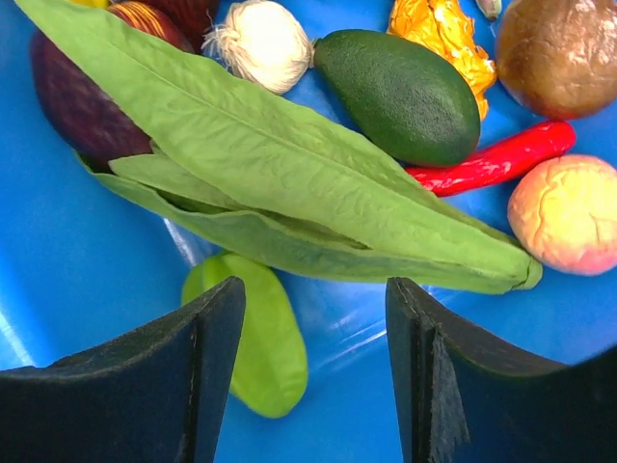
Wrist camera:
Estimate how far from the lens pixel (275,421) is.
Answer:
Approximately 23.8 centimeters
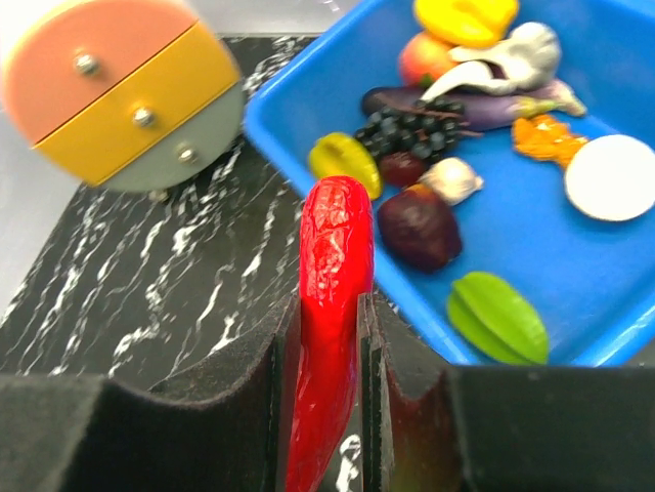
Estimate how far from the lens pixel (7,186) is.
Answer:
Approximately 67.8 centimeters
